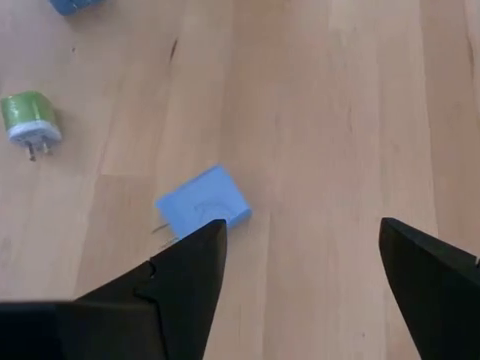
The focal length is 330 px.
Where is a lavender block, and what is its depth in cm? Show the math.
Location: (203, 208)
Endpoints: (170, 227), (238, 188)
Size in pixels = sqrt((238 - 170)^2 + (227 - 188)^2) = 78 px
Physical size: about 5.5 cm
Depth = focal length * physical size / size in pixels = 330 * 5.5 / 78 = 23.3 cm
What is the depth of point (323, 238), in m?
0.26
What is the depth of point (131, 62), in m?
0.29
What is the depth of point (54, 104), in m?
0.27
